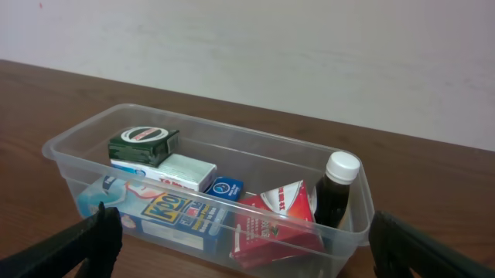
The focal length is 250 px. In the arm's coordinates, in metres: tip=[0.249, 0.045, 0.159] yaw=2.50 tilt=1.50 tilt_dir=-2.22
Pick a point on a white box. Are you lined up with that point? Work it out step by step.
White box: at (182, 170)
Where the gripper would land if it went straight down: below the image
Offset right in the image: about -0.069 m
Offset up in the image: about 0.174 m
Image right, in the arm's axes = (cos(yaw), sin(yaw)) = (cos(2.50), sin(2.50)) = (-0.801, 0.598)
Image up, in the arm's axes = (-sin(yaw), cos(yaw)) = (-0.598, -0.801)
Move = offset right * image right + offset up * image up = -0.069 * (-0.801, 0.598) + 0.174 * (-0.598, -0.801) = (-0.049, -0.181) m
New position = tip + move = (0.249, 0.045) + (-0.049, -0.181) = (0.200, -0.136) m
Distance to move = sqrt((-0.049)^2 + (-0.181)^2) = 0.188 m
Lined up (within 0.02 m)? 0.188 >= 0.02, so no
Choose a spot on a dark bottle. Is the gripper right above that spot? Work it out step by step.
Dark bottle: at (336, 192)
Where the gripper would land if it went straight down: below the image
Offset right in the image: about 0.097 m
Offset up in the image: about 0.130 m
Image right, in the arm's axes = (cos(yaw), sin(yaw)) = (cos(2.50), sin(2.50)) = (-0.801, 0.598)
Image up, in the arm's axes = (-sin(yaw), cos(yaw)) = (-0.598, -0.801)
Move = offset right * image right + offset up * image up = 0.097 * (-0.801, 0.598) + 0.130 * (-0.598, -0.801) = (-0.155, -0.046) m
New position = tip + move = (0.249, 0.045) + (-0.155, -0.046) = (0.094, -0.001) m
Distance to move = sqrt((-0.155)^2 + (-0.046)^2) = 0.162 m
Lined up (within 0.02 m)? 0.162 >= 0.02, so no
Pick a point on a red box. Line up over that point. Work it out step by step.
Red box: at (279, 224)
Where the gripper would land if it went straight down: below the image
Offset right in the image: about 0.032 m
Offset up in the image: about 0.079 m
Image right, in the arm's axes = (cos(yaw), sin(yaw)) = (cos(2.50), sin(2.50)) = (-0.801, 0.598)
Image up, in the arm's axes = (-sin(yaw), cos(yaw)) = (-0.598, -0.801)
Move = offset right * image right + offset up * image up = 0.032 * (-0.801, 0.598) + 0.079 * (-0.598, -0.801) = (-0.073, -0.044) m
New position = tip + move = (0.249, 0.045) + (-0.073, -0.044) = (0.176, 0.001) m
Distance to move = sqrt((-0.073)^2 + (-0.044)^2) = 0.085 m
Lined up to begin with (within 0.02 m)? 0.085 >= 0.02, so no
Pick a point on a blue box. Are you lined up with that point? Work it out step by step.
Blue box: at (171, 218)
Where the gripper would land if it went straight down: below the image
Offset right in the image: about -0.064 m
Offset up in the image: about 0.104 m
Image right, in the arm's axes = (cos(yaw), sin(yaw)) = (cos(2.50), sin(2.50)) = (-0.801, 0.598)
Image up, in the arm's axes = (-sin(yaw), cos(yaw)) = (-0.598, -0.801)
Move = offset right * image right + offset up * image up = -0.064 * (-0.801, 0.598) + 0.104 * (-0.598, -0.801) = (-0.011, -0.122) m
New position = tip + move = (0.249, 0.045) + (-0.011, -0.122) = (0.238, -0.077) m
Distance to move = sqrt((-0.011)^2 + (-0.122)^2) = 0.122 m
Lined up (within 0.02 m)? 0.122 >= 0.02, so no
